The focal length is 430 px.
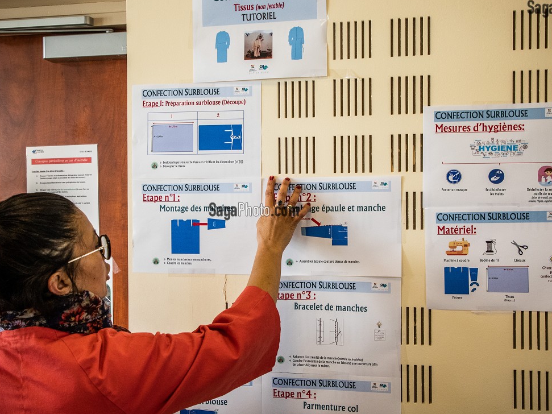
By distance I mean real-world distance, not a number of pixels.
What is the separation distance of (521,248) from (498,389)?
1.19ft

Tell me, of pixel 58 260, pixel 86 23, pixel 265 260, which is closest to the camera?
pixel 58 260

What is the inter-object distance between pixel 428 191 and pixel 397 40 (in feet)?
1.31

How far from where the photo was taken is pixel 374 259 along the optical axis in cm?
115

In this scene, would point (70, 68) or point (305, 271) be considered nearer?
point (305, 271)

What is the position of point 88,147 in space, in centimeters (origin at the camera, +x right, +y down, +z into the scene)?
(-63, -20, 141)

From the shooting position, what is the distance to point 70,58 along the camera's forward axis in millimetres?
1334

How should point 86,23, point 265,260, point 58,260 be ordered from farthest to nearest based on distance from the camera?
point 86,23 → point 265,260 → point 58,260

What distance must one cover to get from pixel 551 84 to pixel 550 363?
0.69 metres

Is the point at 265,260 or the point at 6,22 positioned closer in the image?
the point at 265,260

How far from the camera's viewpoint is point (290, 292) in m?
1.17

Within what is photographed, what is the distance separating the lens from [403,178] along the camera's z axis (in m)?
1.14

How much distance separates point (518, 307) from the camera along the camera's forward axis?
112 centimetres

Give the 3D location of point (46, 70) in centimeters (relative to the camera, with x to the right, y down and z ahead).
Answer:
(-78, -46, 142)

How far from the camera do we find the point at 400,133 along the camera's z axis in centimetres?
114

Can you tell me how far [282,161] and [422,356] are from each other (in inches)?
24.8

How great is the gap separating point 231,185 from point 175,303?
0.37 m

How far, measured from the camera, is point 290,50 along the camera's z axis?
116 cm

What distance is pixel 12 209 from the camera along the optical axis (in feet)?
2.74

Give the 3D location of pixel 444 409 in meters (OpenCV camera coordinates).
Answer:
(0.43, 0.52, 1.13)

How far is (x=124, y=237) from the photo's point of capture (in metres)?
1.40

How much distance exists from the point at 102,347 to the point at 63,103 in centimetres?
92

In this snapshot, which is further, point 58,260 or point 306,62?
point 306,62
